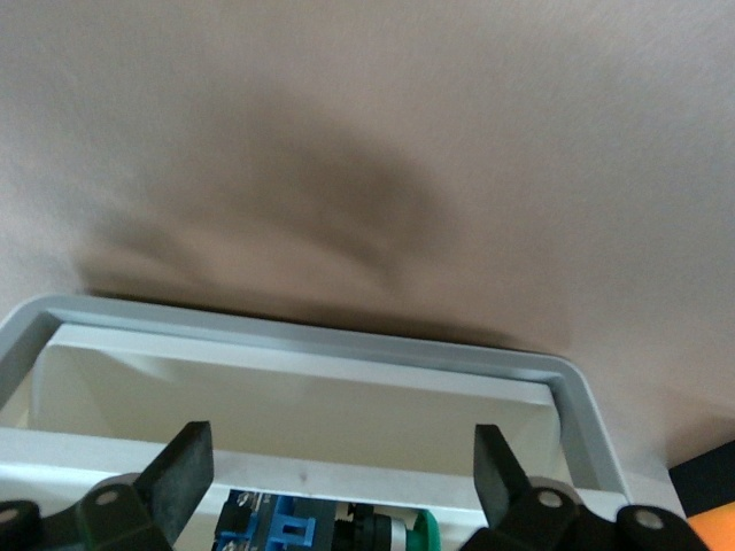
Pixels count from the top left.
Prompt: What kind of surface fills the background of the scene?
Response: A plain, smooth, pale surface

Prompt: lateral delta fingertips to the point located at (334, 533)
[millimetres]
Response: left by 3

Prompt: Which vertical way does the arm shift, in its camera's picture, to aim straight at the point located at (334, 533)?
Response: down

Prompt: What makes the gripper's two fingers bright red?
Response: They aren't red; they're black.

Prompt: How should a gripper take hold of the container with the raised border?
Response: Grip it firmly by the rim and keep it level so that nothing inside slides out.

